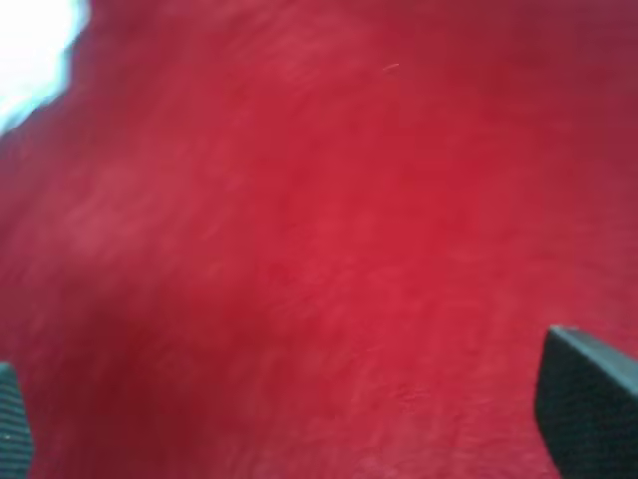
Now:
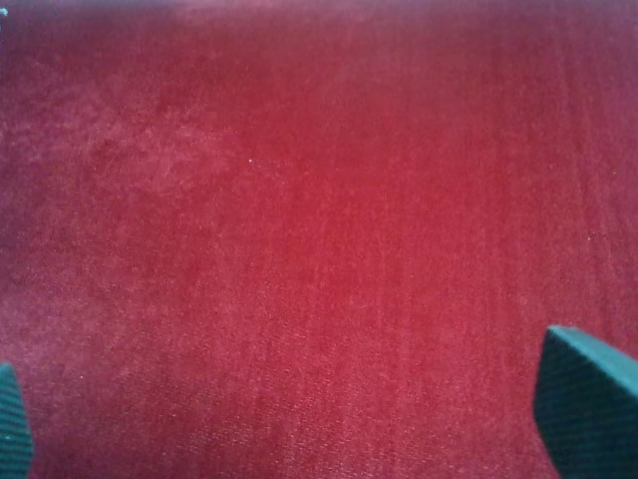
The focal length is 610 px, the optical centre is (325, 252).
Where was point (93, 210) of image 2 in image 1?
[223, 80]
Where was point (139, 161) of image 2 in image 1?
[278, 36]
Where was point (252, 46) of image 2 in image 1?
out of view
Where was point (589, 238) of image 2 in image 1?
out of view
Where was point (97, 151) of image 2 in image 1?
[238, 15]
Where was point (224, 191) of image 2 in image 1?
[361, 91]
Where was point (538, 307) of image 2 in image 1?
out of view
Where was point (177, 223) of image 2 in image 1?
[305, 115]
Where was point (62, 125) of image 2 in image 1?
out of view
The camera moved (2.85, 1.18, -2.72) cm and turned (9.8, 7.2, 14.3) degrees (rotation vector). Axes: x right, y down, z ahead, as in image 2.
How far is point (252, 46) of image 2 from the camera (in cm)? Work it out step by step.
Same point in image 1: out of view, so can't triangulate
Estimated depth ≈ 56.2 cm
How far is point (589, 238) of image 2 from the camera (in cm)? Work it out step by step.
Same point in image 1: out of view, so can't triangulate
Estimated depth ≈ 43.5 cm
